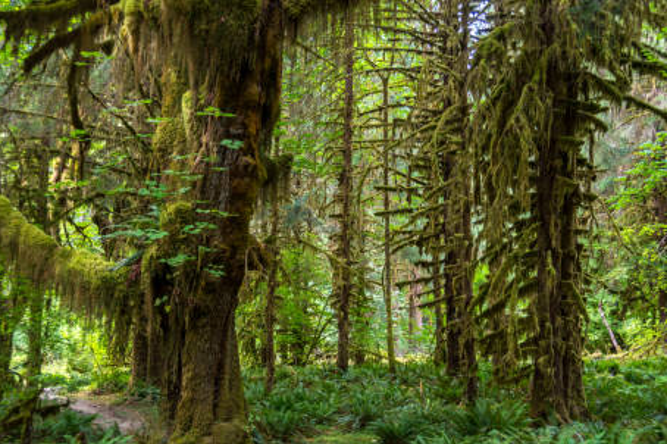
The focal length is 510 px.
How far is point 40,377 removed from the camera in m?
7.92

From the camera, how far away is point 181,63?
6035mm

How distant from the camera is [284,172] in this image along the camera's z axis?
797 cm

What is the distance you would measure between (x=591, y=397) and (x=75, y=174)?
10.2 m

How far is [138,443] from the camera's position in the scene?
6007 mm

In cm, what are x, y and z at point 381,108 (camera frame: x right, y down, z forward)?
(106, -256, 1147)

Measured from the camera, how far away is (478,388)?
33.2ft

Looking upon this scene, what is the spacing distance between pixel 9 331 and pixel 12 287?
2.33 feet

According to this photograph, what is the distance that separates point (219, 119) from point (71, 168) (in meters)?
5.66

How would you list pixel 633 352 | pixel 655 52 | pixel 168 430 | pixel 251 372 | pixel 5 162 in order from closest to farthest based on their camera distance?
pixel 168 430, pixel 655 52, pixel 5 162, pixel 251 372, pixel 633 352

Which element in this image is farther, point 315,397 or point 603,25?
point 315,397

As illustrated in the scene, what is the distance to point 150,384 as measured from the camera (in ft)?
32.7

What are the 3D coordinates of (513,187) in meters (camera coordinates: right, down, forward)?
(2.45, -0.47, 7.09)

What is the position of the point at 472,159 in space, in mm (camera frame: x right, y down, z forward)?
(1965, -891, 7347)

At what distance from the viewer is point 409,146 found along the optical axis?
9572mm

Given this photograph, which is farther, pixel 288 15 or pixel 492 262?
pixel 492 262

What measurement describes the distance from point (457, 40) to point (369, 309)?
7.54 m

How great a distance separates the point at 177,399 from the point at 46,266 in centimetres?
253

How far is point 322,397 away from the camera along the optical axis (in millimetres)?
10909

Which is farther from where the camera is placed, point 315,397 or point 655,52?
point 315,397

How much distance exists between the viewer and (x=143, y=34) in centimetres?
609

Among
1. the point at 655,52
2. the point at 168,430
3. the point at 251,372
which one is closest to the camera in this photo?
the point at 168,430

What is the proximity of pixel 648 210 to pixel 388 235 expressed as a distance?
784 cm
